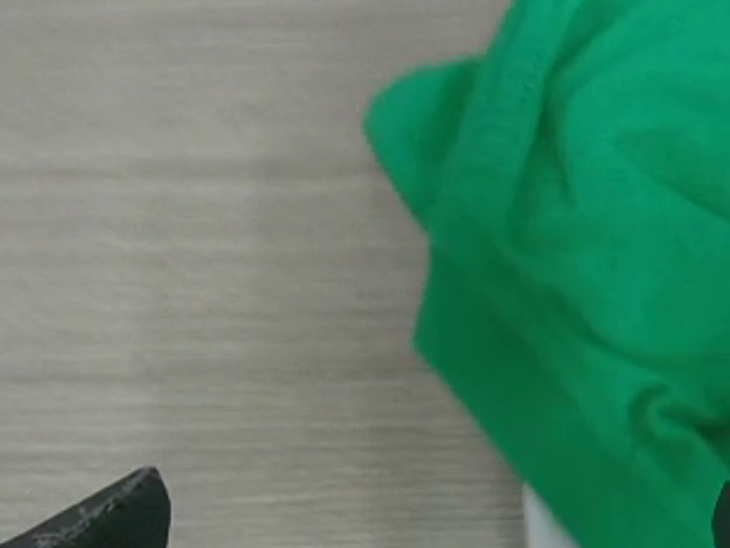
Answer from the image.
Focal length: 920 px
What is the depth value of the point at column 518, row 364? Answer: around 18.0 cm
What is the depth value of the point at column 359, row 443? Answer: around 29.8 cm
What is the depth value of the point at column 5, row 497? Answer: around 30.9 cm
